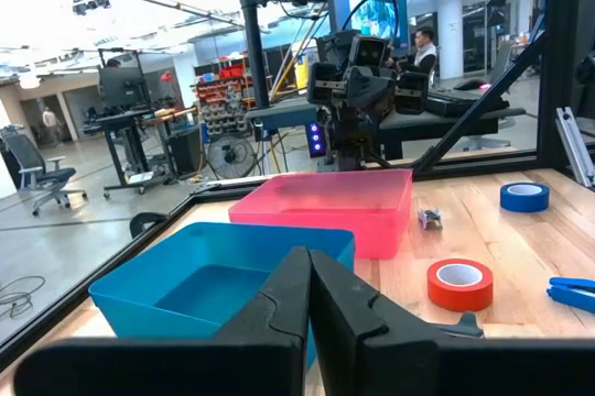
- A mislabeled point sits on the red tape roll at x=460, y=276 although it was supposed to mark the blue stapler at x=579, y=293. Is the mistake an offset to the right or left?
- Left.
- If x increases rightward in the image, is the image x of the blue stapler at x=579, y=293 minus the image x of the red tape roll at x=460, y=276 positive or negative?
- Positive.
